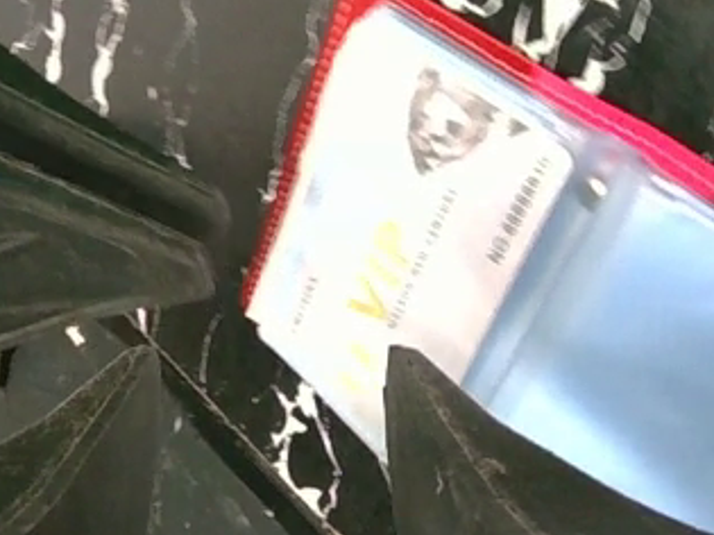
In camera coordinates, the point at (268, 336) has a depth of 245mm.
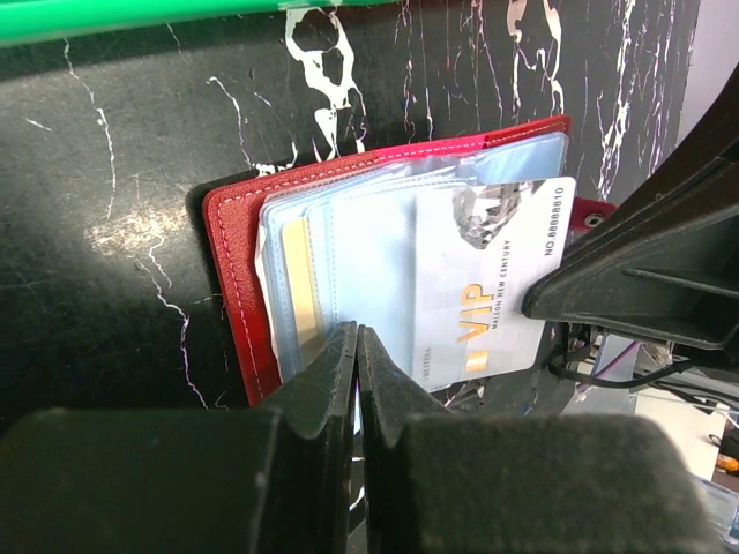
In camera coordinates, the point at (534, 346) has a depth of 184mm.
